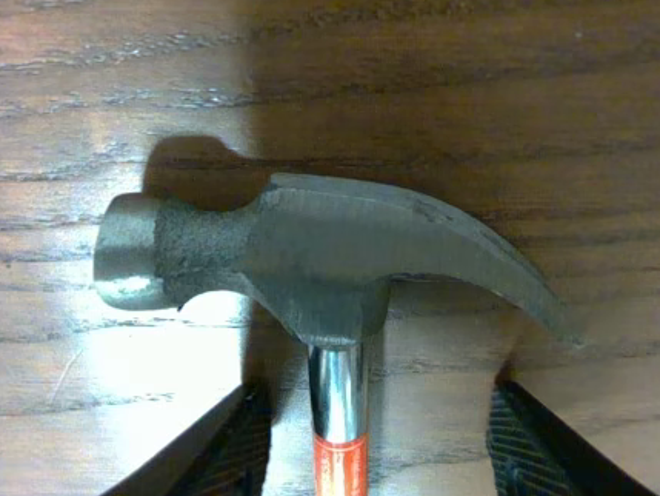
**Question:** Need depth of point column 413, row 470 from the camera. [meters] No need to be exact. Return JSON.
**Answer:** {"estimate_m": 0.11}

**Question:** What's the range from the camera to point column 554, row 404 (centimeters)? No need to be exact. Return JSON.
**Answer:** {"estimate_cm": 9}

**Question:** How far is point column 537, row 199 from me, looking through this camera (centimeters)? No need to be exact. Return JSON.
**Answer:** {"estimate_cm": 7}

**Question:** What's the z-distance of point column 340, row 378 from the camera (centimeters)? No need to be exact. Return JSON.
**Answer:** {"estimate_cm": 8}

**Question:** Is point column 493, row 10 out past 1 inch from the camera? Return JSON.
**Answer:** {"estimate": true}

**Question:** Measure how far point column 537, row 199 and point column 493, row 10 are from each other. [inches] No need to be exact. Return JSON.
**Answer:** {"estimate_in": 1}

